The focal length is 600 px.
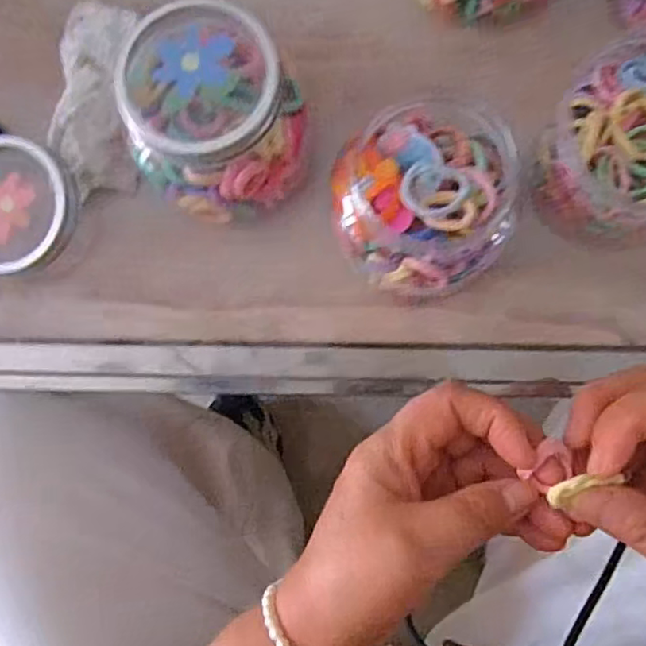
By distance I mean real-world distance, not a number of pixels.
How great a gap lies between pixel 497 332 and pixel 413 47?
170 millimetres

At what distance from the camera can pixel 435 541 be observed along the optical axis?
0.208 metres

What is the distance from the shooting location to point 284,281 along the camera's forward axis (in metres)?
0.319

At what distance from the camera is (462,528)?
21.3 centimetres

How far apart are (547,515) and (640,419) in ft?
0.162

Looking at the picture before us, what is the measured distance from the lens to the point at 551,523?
22.3 centimetres

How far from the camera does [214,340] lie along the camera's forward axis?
0.319 m

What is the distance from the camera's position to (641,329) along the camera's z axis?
0.301 metres

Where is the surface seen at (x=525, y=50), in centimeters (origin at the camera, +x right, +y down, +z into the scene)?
(11.1, -14.8, 33.5)

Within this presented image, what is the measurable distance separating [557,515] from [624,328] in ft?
0.405

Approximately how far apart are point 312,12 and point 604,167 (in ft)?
0.611

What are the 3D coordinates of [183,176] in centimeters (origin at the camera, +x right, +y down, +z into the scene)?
(-6.3, -6.6, 28.0)

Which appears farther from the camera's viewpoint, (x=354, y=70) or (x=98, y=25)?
(x=354, y=70)

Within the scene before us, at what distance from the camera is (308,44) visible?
1.148 feet

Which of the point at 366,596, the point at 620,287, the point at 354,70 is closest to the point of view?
the point at 366,596

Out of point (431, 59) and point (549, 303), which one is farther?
point (431, 59)

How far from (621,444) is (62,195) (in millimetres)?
277

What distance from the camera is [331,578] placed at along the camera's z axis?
215 millimetres

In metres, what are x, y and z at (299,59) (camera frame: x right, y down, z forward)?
(-0.013, -0.147, 0.348)

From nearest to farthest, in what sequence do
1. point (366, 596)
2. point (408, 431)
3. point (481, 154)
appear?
point (366, 596)
point (408, 431)
point (481, 154)

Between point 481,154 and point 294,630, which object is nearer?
point 294,630

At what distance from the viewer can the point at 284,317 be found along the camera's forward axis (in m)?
0.318
